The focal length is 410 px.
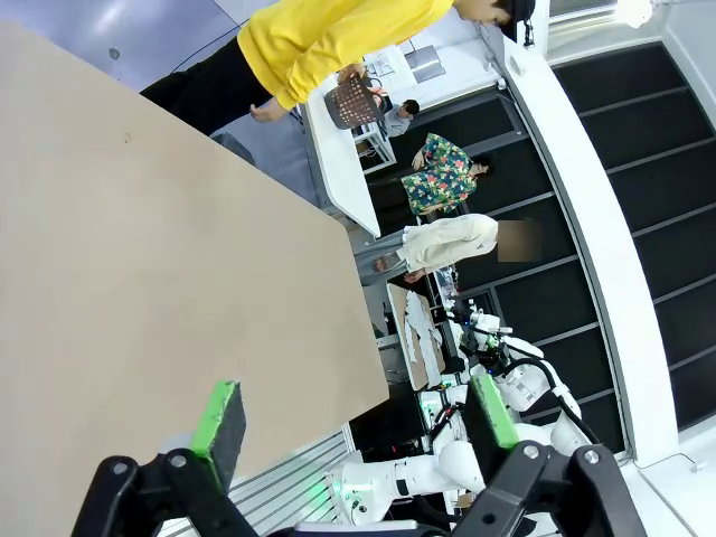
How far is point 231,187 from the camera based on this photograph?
0.746 metres

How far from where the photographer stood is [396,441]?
2024 millimetres

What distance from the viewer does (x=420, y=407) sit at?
6.575ft

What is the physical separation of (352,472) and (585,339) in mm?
4014

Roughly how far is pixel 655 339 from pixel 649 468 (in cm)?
143.8

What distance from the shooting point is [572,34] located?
364.8cm

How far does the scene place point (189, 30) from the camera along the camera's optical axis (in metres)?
2.344

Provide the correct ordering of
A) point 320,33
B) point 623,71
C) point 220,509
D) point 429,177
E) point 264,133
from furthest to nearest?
point 623,71 → point 429,177 → point 264,133 → point 320,33 → point 220,509

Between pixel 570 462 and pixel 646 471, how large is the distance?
4.845 metres

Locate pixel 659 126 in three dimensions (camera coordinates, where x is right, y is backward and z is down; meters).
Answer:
(3.579, -3.642, -1.756)

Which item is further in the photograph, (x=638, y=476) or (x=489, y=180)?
(x=489, y=180)

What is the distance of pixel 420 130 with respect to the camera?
4.891 m

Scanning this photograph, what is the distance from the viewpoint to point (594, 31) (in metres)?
3.581

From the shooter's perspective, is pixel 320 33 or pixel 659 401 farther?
pixel 659 401

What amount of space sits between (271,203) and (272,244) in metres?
0.113

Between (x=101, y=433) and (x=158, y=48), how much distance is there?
2423 millimetres

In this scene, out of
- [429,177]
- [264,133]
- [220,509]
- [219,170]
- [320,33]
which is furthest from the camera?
[429,177]

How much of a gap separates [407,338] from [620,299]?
3042mm

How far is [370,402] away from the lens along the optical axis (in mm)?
1077

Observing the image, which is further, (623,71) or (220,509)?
(623,71)

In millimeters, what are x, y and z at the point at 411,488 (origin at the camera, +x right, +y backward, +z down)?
(143, -979, 570)

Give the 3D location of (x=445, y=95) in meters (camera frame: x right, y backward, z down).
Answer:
(1.033, -4.380, -2.104)

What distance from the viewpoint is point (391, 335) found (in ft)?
6.948
